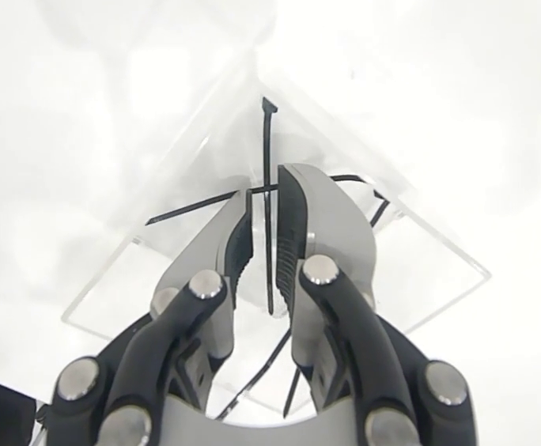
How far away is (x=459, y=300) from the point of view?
0.180 m

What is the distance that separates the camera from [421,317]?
0.611 feet

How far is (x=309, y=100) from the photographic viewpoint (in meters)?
0.118

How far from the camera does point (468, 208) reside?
0.483 ft

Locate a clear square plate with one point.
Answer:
(423,270)

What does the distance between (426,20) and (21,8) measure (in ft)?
0.404

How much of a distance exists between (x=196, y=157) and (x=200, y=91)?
2.5 centimetres

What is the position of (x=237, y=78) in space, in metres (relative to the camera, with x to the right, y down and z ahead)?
(-0.011, -0.048, 0.112)

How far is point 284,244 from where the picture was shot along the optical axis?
112mm

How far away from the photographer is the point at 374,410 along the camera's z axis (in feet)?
0.212

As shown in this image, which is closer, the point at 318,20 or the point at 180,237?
the point at 318,20

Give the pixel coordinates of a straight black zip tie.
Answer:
(268, 153)

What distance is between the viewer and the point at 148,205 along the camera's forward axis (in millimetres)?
140

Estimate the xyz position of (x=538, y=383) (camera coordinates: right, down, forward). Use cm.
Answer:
(15.8, 9.3, 22.4)

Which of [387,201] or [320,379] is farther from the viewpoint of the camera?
[387,201]

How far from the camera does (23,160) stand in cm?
12.6

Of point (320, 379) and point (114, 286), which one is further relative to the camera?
point (114, 286)

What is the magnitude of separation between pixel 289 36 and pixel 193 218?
0.078 metres

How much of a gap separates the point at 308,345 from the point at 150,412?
41mm
